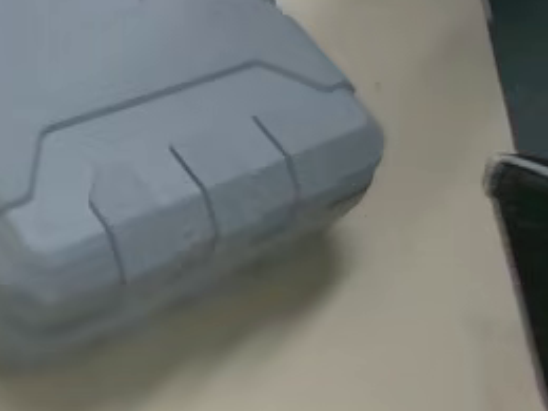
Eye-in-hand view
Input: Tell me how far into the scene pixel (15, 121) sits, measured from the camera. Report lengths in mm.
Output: 186 mm
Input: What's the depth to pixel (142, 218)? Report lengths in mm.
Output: 189 mm
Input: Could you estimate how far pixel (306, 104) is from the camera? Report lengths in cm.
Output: 23.1 cm
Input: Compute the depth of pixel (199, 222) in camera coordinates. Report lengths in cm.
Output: 20.1 cm
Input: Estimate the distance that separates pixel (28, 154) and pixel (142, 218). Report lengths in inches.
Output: 1.2 in
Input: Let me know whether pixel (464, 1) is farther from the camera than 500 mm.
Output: no
